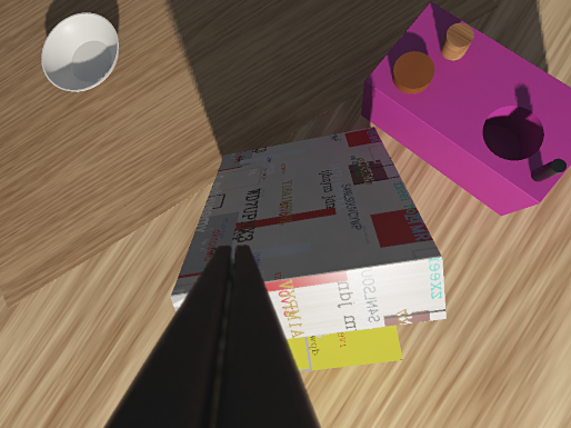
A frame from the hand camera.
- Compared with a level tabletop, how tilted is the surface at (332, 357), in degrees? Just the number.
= 0
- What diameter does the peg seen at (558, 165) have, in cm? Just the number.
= 0.9
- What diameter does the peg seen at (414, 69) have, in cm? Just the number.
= 2.9
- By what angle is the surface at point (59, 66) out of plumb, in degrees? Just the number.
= 45
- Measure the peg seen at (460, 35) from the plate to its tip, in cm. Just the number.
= 2.1
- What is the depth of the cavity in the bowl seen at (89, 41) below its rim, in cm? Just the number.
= 2.1
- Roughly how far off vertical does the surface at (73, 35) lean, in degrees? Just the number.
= 45
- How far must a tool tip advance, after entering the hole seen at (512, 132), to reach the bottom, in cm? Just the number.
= 4.4
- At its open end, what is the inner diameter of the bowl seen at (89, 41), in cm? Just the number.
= 8.2
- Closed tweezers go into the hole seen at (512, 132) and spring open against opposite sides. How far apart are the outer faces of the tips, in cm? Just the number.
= 4.1
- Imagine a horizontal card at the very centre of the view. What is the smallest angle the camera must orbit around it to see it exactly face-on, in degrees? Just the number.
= 10
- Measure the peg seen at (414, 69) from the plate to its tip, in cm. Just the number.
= 1.0
